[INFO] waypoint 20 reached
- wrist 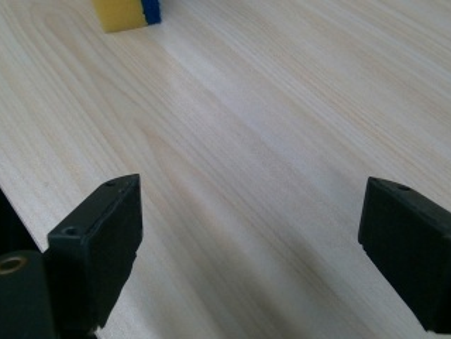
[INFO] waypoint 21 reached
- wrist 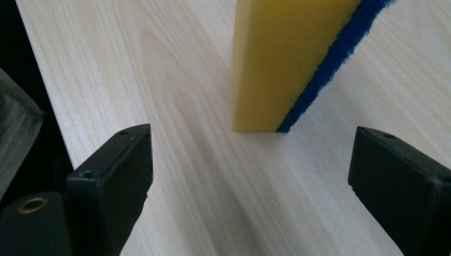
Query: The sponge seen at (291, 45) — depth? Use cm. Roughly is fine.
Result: About 8 cm
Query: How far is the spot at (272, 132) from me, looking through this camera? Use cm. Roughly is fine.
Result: About 16 cm
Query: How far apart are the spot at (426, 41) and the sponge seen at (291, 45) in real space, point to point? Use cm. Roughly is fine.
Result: About 16 cm
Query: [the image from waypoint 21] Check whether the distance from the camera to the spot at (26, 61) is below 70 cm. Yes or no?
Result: Yes
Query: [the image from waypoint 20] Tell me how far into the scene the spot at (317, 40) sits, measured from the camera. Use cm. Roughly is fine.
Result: About 17 cm
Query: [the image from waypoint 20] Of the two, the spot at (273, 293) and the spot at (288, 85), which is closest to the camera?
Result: The spot at (273, 293)
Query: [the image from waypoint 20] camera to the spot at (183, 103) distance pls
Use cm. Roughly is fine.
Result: About 16 cm
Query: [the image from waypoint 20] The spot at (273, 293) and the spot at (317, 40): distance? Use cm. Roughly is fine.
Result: About 14 cm
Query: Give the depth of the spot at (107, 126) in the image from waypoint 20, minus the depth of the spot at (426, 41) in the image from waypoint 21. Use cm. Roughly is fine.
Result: -3 cm
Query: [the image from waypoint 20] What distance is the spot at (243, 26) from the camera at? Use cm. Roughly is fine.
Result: About 18 cm
